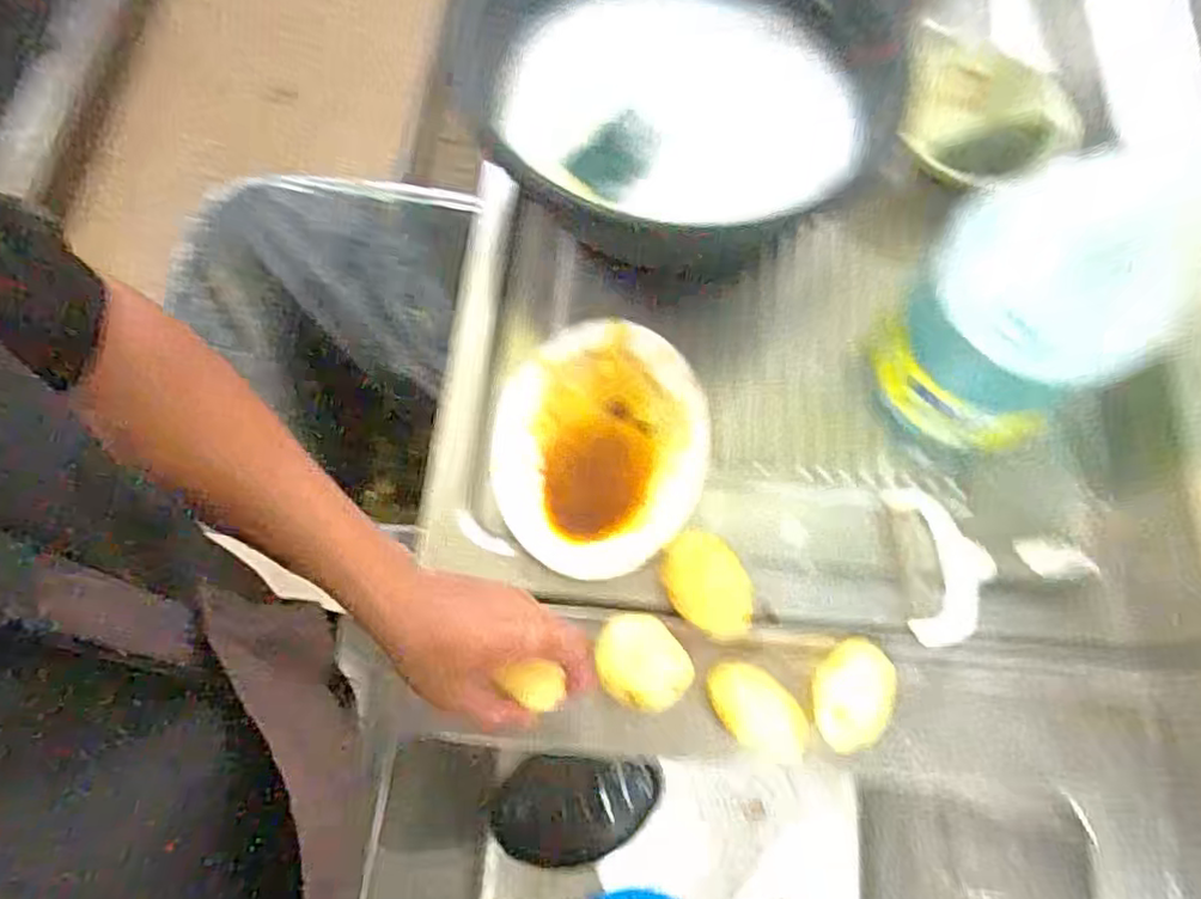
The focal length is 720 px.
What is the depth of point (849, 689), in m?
0.504
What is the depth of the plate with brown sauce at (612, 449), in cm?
60.6
